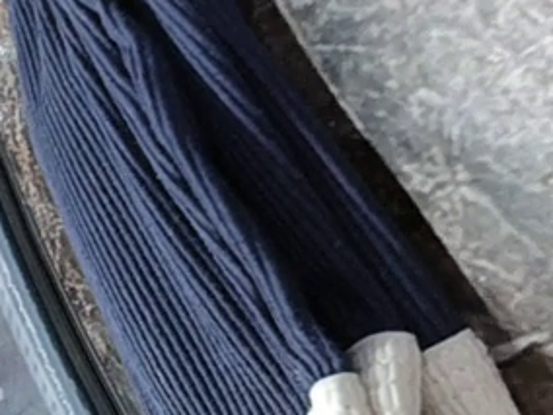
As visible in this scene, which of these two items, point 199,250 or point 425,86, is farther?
point 199,250

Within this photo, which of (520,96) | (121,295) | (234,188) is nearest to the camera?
(520,96)

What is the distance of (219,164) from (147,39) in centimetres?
2.6

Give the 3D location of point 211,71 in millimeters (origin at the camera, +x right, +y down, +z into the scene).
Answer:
(-10, -20, 98)

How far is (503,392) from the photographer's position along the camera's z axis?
82mm

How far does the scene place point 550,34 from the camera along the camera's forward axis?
66mm

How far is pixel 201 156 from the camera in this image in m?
0.099

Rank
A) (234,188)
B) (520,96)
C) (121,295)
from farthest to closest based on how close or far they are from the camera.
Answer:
1. (121,295)
2. (234,188)
3. (520,96)

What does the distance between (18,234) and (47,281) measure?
0.036m

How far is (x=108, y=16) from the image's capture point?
0.368ft

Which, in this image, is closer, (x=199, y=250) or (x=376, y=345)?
(x=376, y=345)

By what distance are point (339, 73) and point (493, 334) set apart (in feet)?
0.139

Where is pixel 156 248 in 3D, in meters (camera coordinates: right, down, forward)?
(-0.021, 0.007, 0.114)

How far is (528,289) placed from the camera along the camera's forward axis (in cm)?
7.8

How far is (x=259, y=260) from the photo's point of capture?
0.296 feet

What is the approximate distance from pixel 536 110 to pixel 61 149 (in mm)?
97

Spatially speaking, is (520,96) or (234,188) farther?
(234,188)

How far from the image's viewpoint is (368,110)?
0.091 m

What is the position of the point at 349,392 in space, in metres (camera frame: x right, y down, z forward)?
(0.009, 0.023, 0.080)

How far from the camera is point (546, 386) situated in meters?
0.081

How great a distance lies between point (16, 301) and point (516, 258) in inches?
11.09

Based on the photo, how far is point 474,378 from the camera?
81mm
